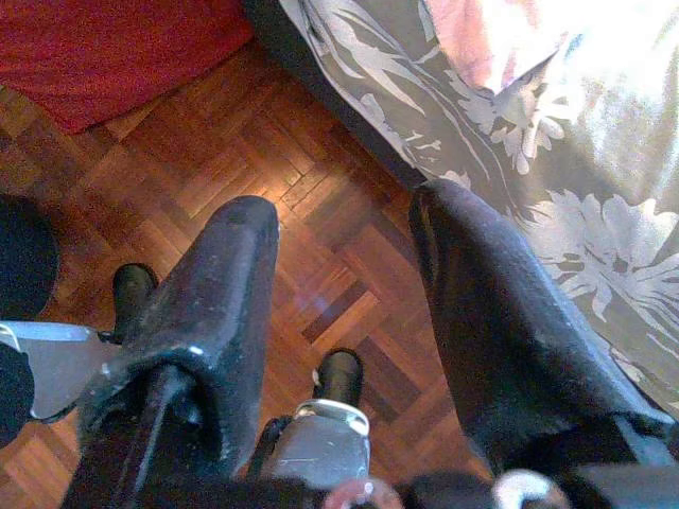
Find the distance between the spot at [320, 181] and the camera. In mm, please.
Maybe 672 mm.
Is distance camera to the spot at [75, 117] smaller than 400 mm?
no
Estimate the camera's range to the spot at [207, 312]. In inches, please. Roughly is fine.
Its depth is about 2 in.
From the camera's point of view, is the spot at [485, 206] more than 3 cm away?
yes
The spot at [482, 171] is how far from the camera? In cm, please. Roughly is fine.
Depth: 37 cm.
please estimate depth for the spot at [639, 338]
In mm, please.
Roughly 384 mm from the viewpoint.
